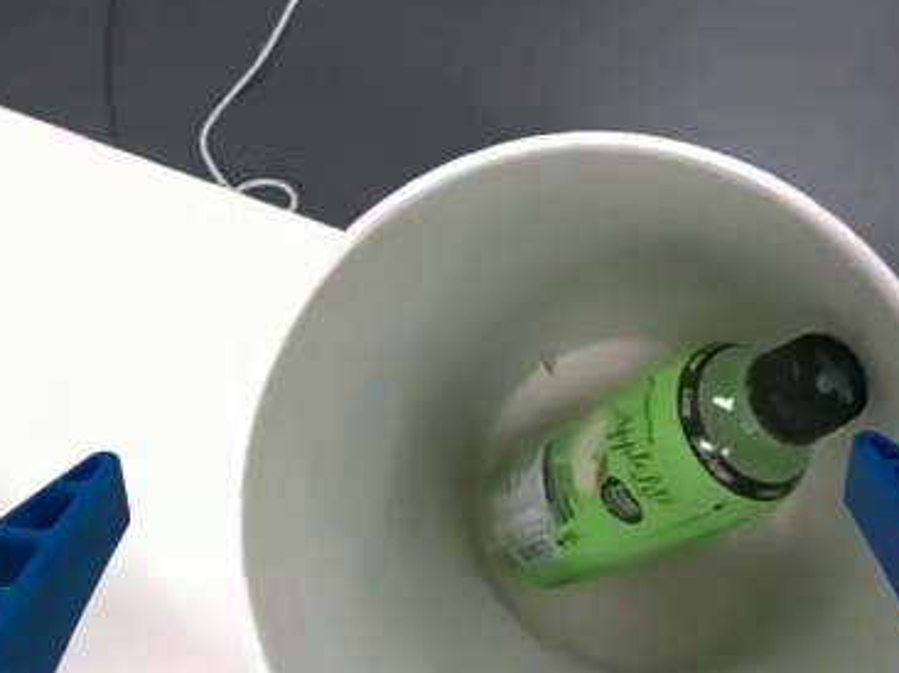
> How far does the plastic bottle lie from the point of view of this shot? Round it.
About 0.33 m.
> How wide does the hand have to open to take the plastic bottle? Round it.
Close to 0.06 m.
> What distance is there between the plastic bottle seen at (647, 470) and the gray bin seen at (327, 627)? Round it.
0.12 m
